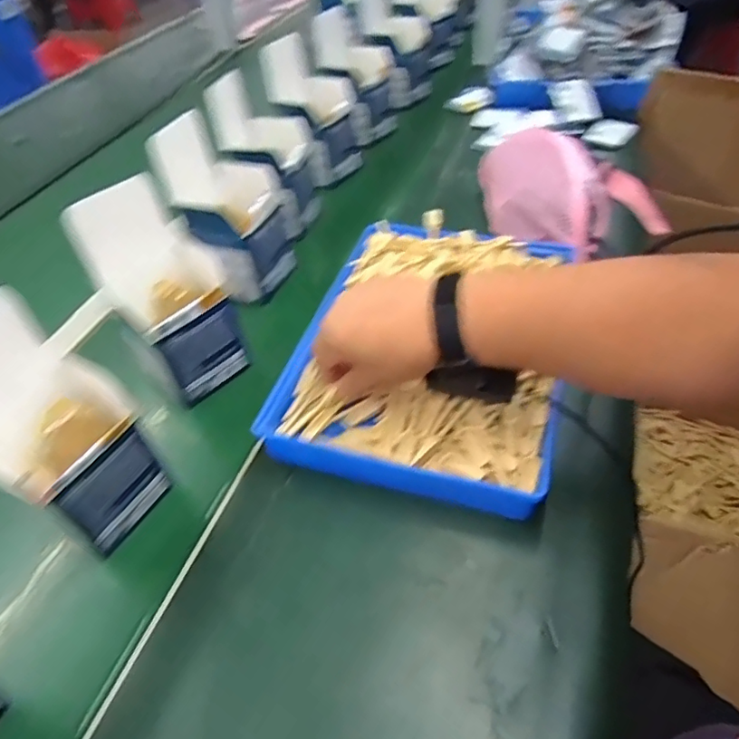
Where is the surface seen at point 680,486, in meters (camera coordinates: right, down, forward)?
(0.489, 0.185, 0.880)

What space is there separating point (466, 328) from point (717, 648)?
40.0 centimetres

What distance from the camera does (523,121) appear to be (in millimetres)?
880

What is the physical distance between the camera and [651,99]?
845 mm

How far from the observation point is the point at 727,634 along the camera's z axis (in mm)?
513

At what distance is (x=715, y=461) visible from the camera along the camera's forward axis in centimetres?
91.0

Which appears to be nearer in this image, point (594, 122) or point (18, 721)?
point (18, 721)

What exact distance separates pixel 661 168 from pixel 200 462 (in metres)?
0.879

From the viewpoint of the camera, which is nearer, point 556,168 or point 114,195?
point 114,195

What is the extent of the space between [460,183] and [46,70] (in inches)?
89.39

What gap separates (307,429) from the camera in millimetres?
492

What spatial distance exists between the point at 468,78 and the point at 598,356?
94.6 centimetres

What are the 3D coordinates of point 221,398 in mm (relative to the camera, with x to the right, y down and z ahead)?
(-146, 28, 552)

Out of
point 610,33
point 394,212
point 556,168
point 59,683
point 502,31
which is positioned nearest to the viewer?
point 59,683

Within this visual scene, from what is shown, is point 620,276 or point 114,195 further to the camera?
point 114,195

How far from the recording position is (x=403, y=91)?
1.073 ft

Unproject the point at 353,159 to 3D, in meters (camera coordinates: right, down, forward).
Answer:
(-0.023, -0.307, 0.819)

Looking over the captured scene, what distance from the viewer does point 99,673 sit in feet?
1.298

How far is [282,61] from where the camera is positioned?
776 millimetres

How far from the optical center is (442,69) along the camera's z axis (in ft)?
3.751

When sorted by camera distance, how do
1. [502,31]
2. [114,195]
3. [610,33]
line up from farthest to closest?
[502,31], [610,33], [114,195]

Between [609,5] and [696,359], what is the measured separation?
97.4cm

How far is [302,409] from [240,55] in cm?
107.9
